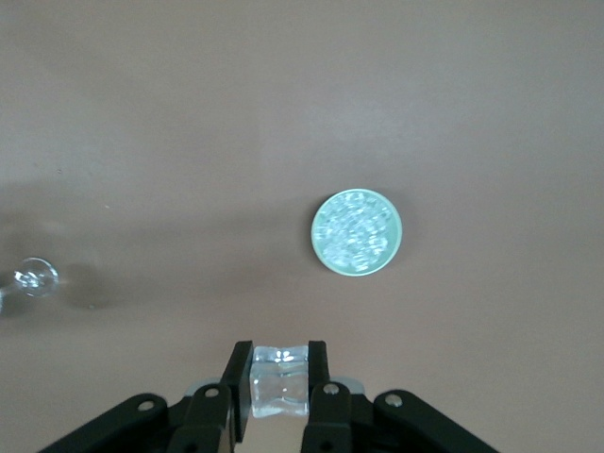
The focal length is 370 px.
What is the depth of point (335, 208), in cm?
56.6
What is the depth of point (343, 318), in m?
0.634
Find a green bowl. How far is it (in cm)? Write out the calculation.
Pixel: (357, 226)
Edges: (311, 232), (402, 232)
Size in pixels = 402 - 311 = 91 px
Real size ~ 13.9 cm
Depth = focal length * real size / size in pixels = 370 * 13.9 / 91 = 56.5 cm
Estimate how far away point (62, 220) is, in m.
0.610
